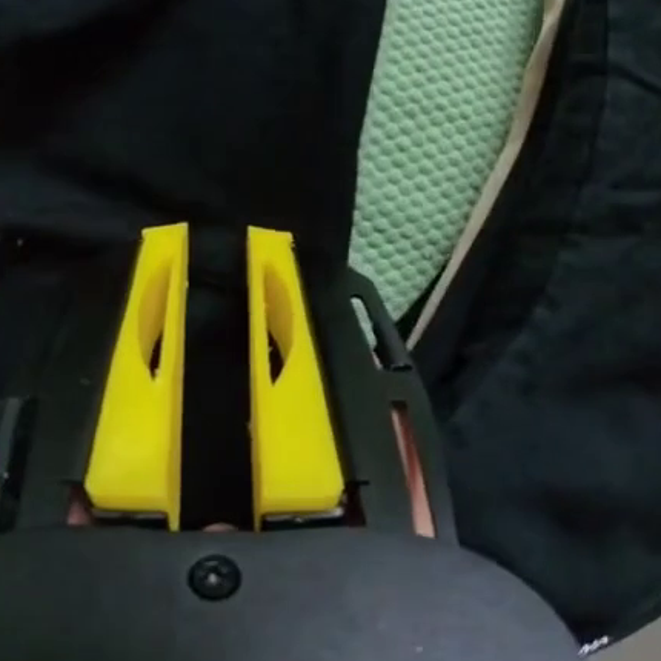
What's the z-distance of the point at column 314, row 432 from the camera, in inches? 2.9 in
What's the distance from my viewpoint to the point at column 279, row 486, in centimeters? 6.7 cm
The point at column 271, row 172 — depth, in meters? 0.144 m
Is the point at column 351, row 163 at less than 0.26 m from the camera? yes
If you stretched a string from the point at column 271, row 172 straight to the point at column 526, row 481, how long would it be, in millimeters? 124 mm
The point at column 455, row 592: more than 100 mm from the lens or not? no
